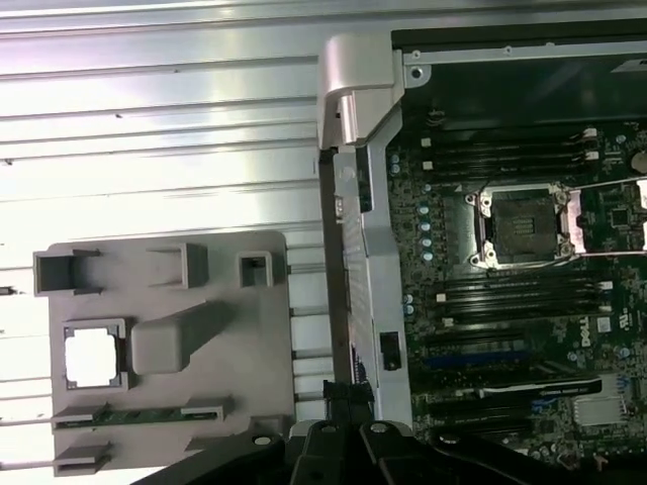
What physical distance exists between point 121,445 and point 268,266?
0.22 m

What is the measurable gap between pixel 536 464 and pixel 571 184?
33.8 cm

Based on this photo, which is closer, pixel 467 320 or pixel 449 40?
pixel 449 40

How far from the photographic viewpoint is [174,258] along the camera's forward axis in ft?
1.20

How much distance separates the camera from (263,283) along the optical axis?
1.189 ft

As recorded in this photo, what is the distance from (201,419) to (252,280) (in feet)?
0.41

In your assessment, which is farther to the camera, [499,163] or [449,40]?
[499,163]

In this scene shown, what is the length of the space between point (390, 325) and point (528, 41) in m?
0.17

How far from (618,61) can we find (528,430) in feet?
0.99

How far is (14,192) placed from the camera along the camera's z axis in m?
0.37

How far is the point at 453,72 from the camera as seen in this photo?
22.6 centimetres

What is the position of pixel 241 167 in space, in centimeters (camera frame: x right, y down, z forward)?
(-7.7, -7.5, 37.6)

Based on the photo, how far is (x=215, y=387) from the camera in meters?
0.36

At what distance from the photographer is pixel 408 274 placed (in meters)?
0.36

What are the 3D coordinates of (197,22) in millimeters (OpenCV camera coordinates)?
(-120, -215, 379)

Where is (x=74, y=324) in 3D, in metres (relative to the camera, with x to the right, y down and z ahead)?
(-0.220, 0.068, 0.349)

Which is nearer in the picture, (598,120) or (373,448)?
(373,448)

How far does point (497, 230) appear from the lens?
361 millimetres

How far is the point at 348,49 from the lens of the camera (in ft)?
0.69

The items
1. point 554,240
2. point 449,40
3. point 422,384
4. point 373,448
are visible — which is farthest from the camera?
point 554,240

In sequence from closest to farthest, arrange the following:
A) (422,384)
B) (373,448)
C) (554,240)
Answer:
1. (373,448)
2. (422,384)
3. (554,240)

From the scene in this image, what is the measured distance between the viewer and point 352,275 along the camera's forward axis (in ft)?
0.97

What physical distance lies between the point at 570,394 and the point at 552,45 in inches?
9.39
